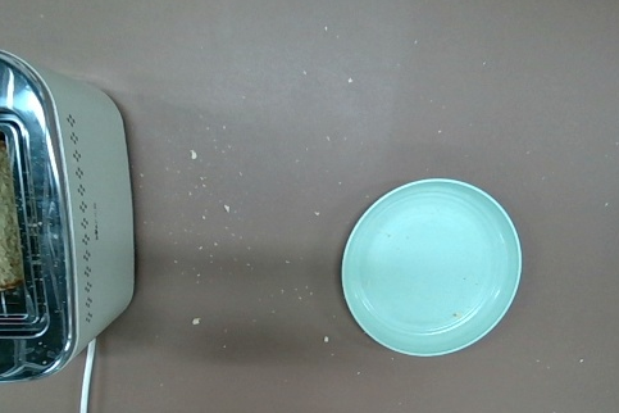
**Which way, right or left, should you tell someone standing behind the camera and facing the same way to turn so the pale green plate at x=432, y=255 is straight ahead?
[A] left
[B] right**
B

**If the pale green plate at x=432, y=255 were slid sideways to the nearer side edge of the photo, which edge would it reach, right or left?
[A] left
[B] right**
B

